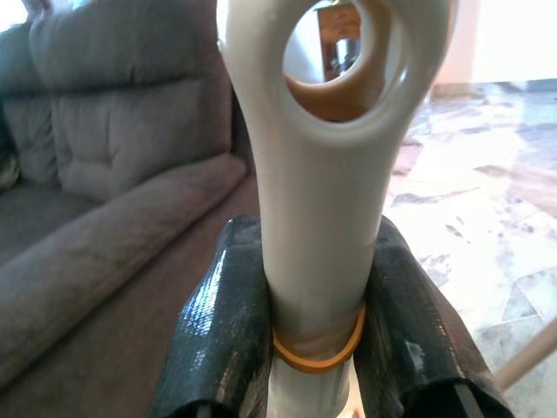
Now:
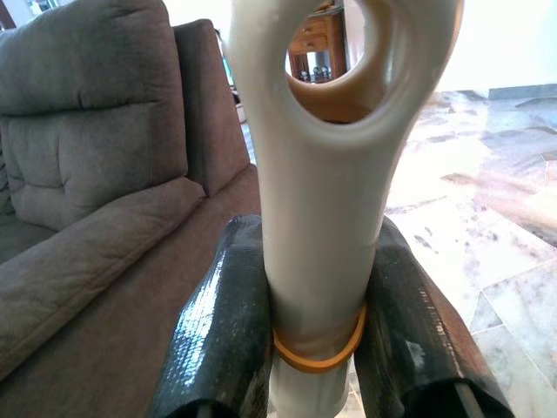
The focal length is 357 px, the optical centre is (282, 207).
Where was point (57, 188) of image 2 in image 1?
[104, 161]
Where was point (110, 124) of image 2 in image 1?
[161, 99]
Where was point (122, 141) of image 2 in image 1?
[172, 116]
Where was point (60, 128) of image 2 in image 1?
[111, 103]
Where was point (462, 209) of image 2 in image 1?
[496, 201]
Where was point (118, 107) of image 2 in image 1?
[170, 83]
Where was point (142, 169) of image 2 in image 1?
[189, 144]
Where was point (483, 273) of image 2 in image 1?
[517, 263]
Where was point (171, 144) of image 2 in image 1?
[217, 121]
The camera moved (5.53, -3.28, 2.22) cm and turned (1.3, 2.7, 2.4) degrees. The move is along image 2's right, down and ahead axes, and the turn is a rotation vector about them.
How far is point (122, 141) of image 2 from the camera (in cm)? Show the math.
In image 1: (172, 116)
Lens distortion: small
Corrected for the turn = (172, 116) rotated by (-1.3, -2.7, -2.4) degrees = (150, 128)
Disparity in x = 150 - 122 = 28 px
Pixels from centre = 150 - 282 = -132 px
Depth = (focal length * move right - pixels from centre * move ahead) / disparity = (357 * 5.53 - (-132) * 2.22) / 28 = (1974.21 - (-293.04)) / 28 = 2267.25 / 28 = 81.0 cm
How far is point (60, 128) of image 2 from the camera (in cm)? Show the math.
In image 1: (111, 103)
Lens distortion: small
Corrected for the turn = (111, 103) rotated by (-1.3, -2.7, -2.4) degrees = (87, 117)
Disparity in x = 87 - 60 = 27 px
Pixels from centre = 87 - 282 = -195 px
Depth = (focal length * move right - pixels from centre * move ahead) / disparity = (357 * 5.53 - (-195) * 2.22) / 27 = (1974.21 - (-432.9)) / 27 = 2407.11 / 27 = 89.2 cm
